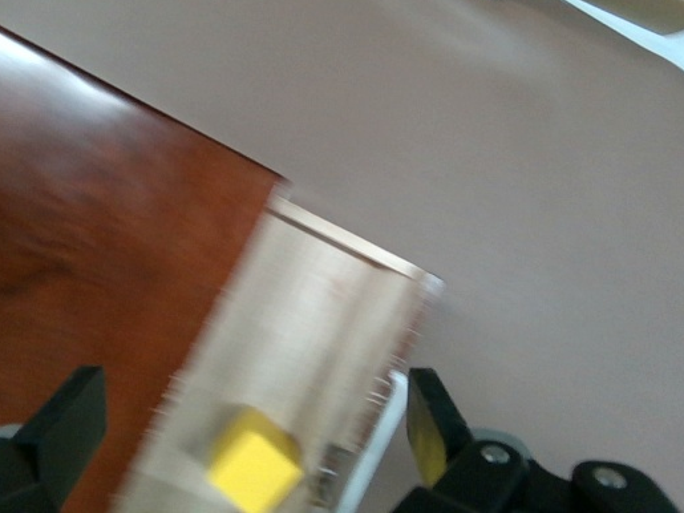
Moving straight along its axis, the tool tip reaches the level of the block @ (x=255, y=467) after 191 millimeters.
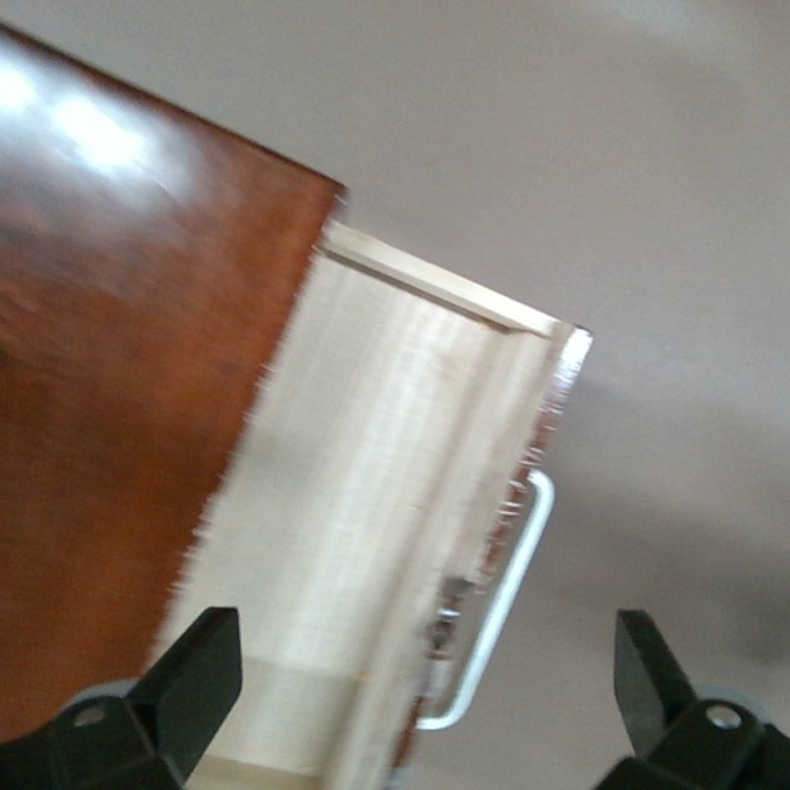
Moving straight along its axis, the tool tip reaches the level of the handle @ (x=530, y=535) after 197 millimeters.
